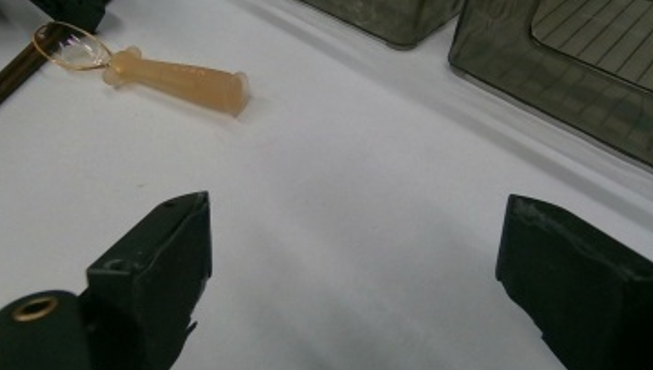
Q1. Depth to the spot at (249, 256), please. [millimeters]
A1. 146mm.

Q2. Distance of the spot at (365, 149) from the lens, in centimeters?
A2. 17.9cm.

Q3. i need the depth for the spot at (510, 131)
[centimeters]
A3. 18.4cm.

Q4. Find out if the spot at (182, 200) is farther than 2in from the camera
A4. Yes.

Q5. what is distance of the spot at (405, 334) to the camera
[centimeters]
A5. 12.8cm.

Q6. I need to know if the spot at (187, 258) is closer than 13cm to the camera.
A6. Yes.

